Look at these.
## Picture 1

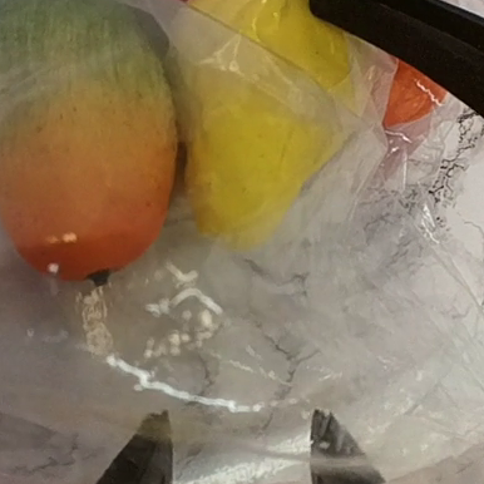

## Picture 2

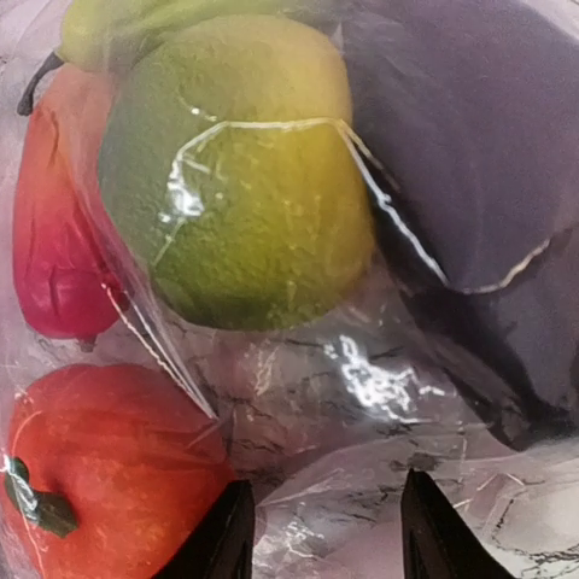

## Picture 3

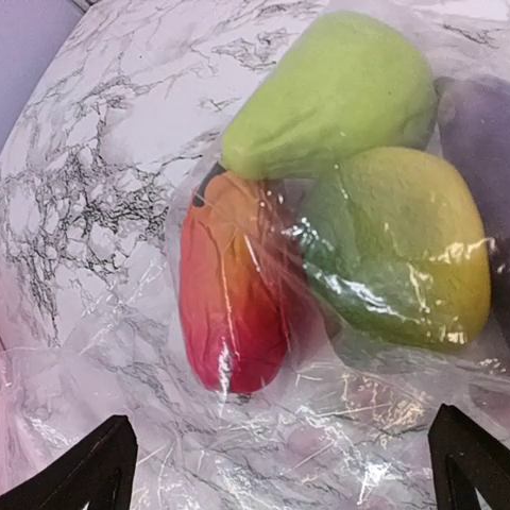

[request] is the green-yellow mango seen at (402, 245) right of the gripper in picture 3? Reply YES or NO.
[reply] YES.
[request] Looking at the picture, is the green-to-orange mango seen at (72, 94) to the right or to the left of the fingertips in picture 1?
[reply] Left.
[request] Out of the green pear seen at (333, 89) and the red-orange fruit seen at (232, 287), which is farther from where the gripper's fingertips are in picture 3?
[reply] The green pear.
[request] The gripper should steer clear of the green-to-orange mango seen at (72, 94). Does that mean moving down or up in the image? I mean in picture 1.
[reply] Down.
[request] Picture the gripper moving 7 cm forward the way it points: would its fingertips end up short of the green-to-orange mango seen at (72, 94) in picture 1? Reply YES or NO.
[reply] NO.
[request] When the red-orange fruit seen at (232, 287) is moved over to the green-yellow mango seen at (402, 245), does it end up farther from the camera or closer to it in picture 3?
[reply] Closer.
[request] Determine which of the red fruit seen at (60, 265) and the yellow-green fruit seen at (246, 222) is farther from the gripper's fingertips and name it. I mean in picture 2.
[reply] The red fruit.
